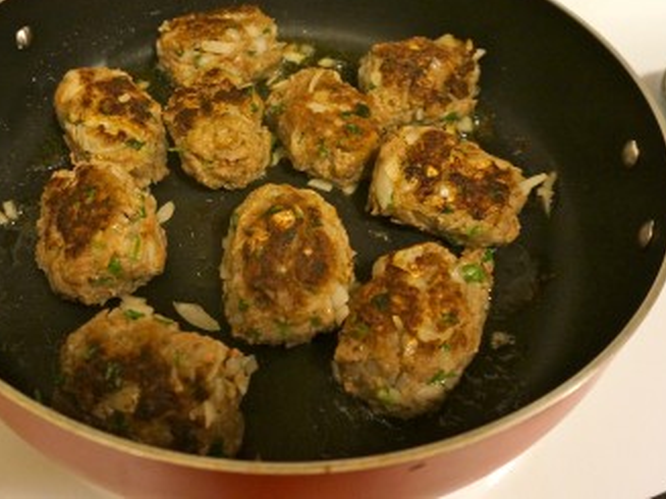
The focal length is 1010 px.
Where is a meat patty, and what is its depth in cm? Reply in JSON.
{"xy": [155, 381], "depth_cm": 33.6}
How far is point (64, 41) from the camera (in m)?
0.452
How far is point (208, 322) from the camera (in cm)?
38.2
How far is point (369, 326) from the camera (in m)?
0.355
